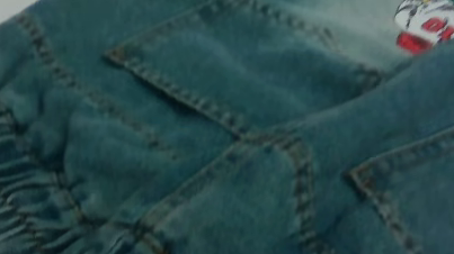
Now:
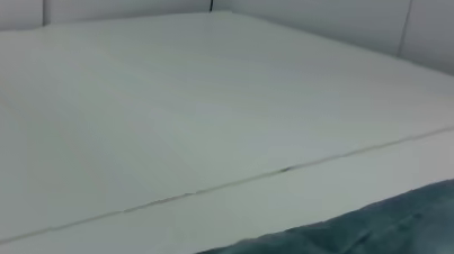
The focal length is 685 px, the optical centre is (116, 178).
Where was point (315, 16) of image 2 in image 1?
out of view
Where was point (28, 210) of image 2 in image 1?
out of view
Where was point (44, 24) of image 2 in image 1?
out of view
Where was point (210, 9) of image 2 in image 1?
out of view
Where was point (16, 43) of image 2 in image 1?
out of view
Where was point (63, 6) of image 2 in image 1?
out of view
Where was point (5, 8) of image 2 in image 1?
out of view
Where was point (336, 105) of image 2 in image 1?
out of view
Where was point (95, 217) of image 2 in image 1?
out of view
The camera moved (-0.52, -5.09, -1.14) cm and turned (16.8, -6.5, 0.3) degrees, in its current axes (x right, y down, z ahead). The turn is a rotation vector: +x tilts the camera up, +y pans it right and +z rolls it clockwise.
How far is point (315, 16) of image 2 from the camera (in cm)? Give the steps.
Match in image 1: out of view, so can't triangulate
Estimated depth ~ 119.6 cm
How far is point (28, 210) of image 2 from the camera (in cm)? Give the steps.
Match in image 1: out of view, so can't triangulate
Estimated depth ~ 52.6 cm
